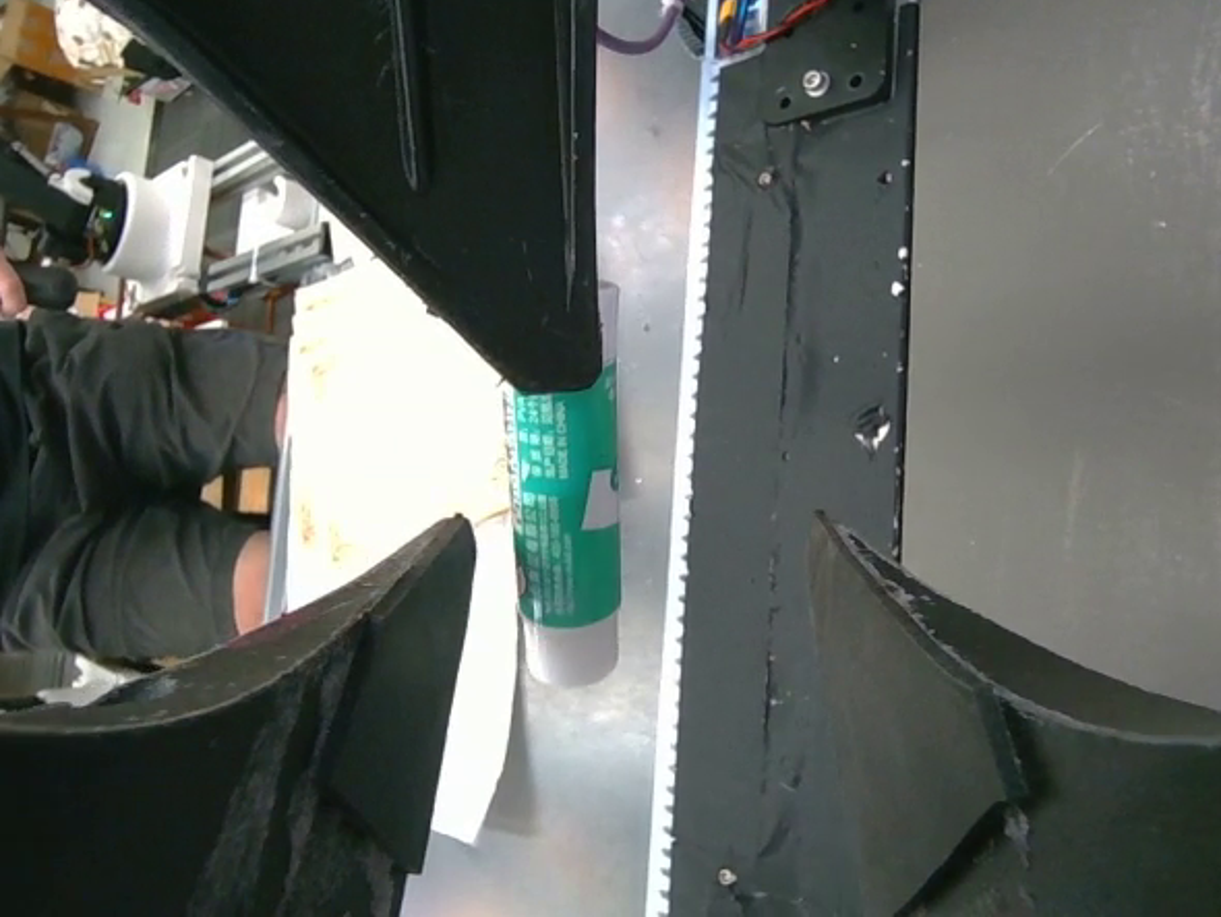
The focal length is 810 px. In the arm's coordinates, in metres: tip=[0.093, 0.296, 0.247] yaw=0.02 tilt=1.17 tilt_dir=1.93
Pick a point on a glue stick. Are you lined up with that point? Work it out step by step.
Glue stick: pixel (559, 431)
Going straight down, the gripper lands at: (641, 537)
Gap right in the image ≈ 0.004 m
Gap up in the image ≈ 0.016 m
Image right, in the arm's axes = (cos(yaw), sin(yaw)) = (cos(0.02), sin(0.02)) = (1.000, 0.020)
Image up, in the arm's axes = (-sin(yaw), cos(yaw)) = (-0.020, 1.000)
Move = gap right × image right + gap up × image up = 0.004 × (1.000, 0.020) + 0.016 × (-0.020, 1.000) = (0.004, 0.016) m
Target = tip + move = (0.093, 0.296) + (0.004, 0.016) = (0.097, 0.312) m
Length of the move = √(0.004² + 0.016²) = 0.016 m
Lined up (within 0.02 m)? 0.016 < 0.02, so yes
